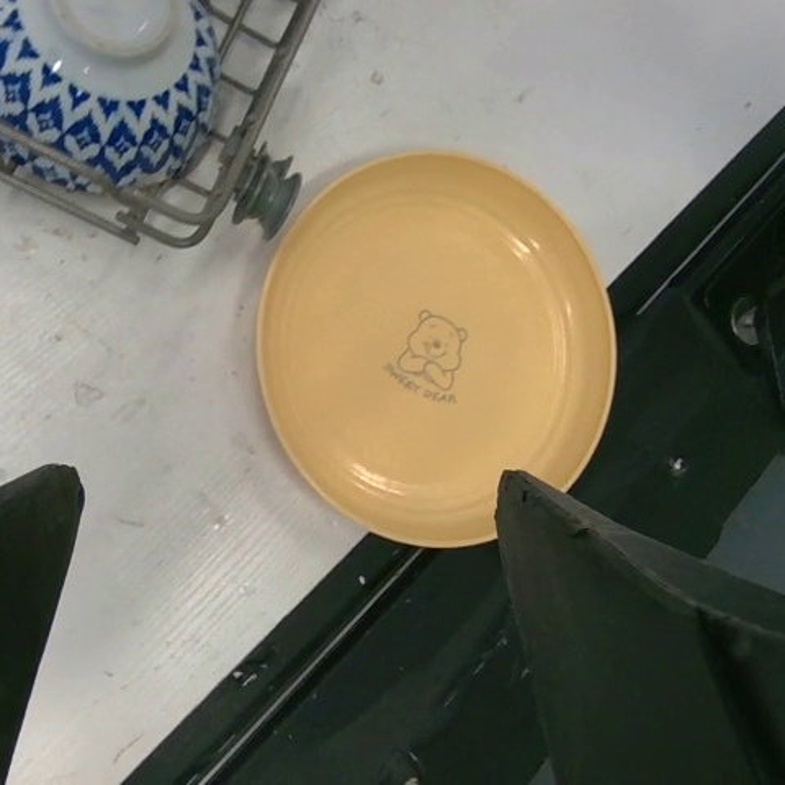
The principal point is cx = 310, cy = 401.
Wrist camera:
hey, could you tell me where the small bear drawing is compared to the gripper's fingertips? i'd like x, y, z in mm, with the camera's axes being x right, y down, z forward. (70, -39, 228)
